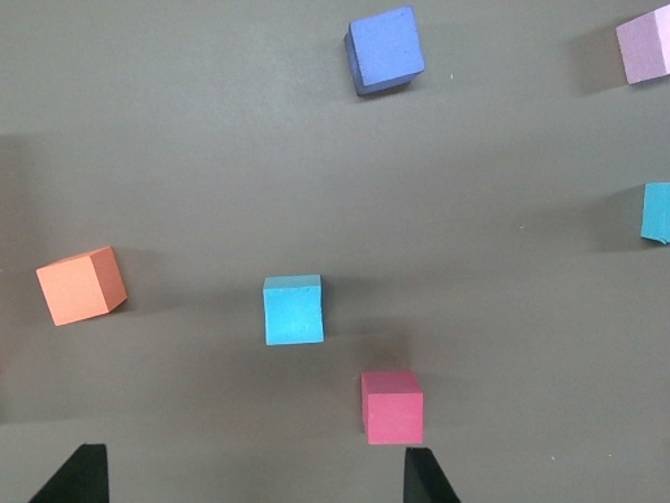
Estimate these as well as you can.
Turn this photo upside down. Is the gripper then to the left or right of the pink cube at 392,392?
right

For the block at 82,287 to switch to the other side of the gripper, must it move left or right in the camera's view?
right

